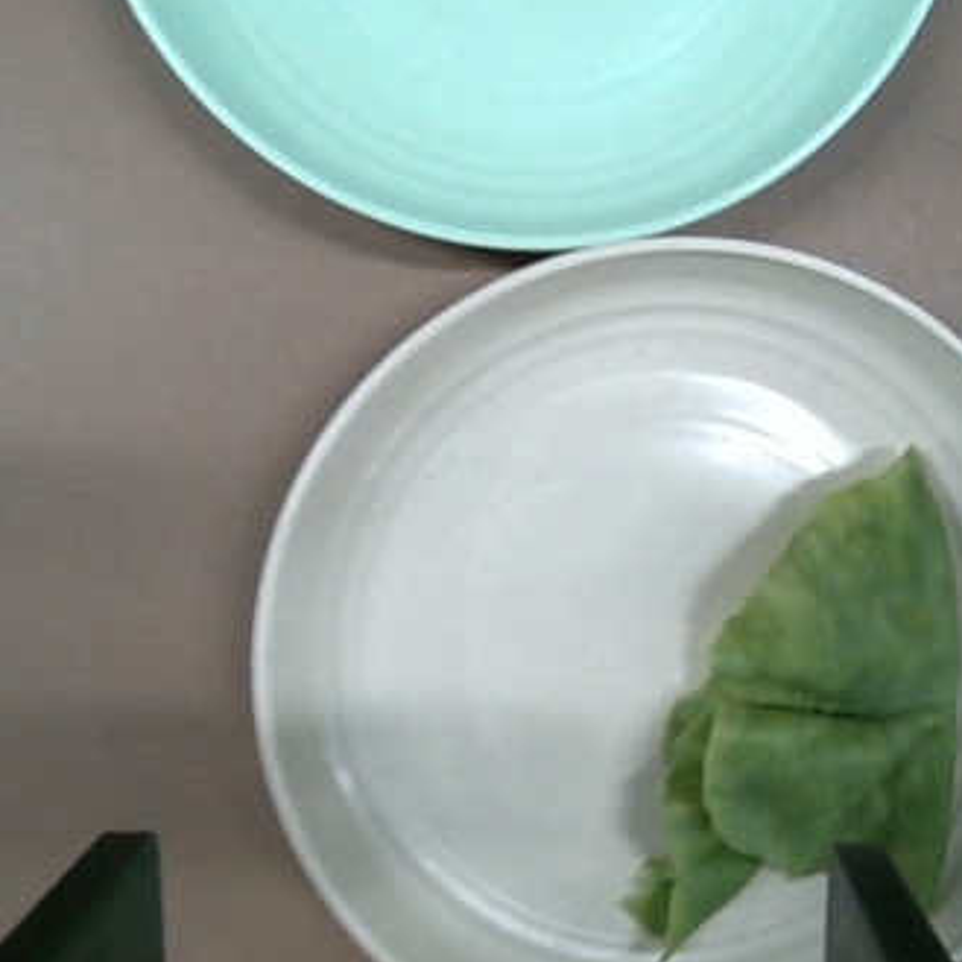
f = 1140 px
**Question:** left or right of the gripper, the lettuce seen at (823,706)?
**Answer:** Right.

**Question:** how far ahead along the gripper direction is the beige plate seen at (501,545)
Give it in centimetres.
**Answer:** About 11.9 centimetres.

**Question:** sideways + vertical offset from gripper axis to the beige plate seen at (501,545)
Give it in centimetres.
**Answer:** Left by 0.6 centimetres and up by 3.3 centimetres.

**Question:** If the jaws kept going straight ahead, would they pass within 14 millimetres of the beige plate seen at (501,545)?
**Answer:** No.

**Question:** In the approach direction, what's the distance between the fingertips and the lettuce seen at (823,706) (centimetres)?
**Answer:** About 10.3 centimetres.

